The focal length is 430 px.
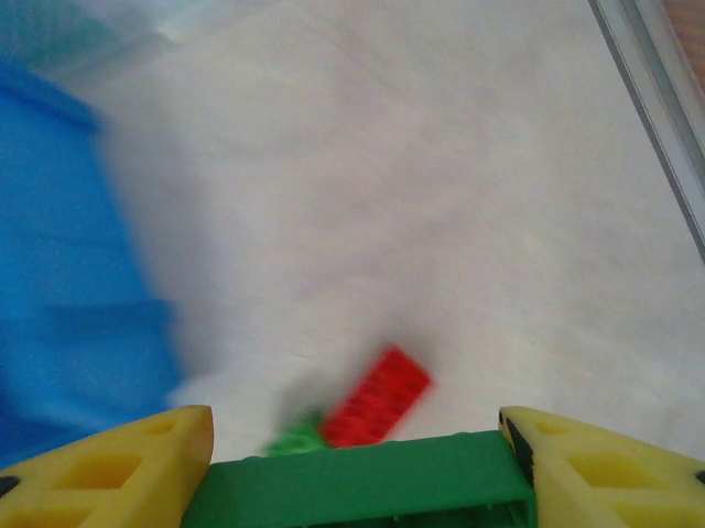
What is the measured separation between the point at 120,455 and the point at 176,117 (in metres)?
0.259

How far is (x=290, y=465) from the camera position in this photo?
78 mm

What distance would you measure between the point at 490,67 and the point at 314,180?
0.124m

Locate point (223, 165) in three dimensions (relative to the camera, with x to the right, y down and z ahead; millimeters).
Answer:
(-79, -64, 276)

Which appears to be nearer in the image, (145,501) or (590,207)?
(145,501)

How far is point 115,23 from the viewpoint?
29.2 centimetres

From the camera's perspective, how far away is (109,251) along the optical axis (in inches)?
10.18

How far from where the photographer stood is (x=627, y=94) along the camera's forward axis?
24.4 centimetres

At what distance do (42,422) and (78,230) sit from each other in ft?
0.352

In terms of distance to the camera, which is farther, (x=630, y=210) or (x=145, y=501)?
(x=630, y=210)

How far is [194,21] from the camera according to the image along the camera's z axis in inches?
11.15

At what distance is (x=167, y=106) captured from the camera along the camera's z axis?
11.12 inches

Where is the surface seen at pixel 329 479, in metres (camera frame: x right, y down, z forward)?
(-0.003, 0.037, 0.074)

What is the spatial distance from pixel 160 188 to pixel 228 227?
54 mm

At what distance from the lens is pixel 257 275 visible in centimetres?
27.0

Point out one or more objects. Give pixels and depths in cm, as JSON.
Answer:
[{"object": "blurred red brick", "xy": [378, 396], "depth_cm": 23.5}, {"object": "green brick", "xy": [353, 484], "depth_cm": 7.2}, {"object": "bin", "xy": [66, 297], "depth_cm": 20.8}]

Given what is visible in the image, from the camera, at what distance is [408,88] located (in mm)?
261

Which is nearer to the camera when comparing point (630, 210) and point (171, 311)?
point (630, 210)
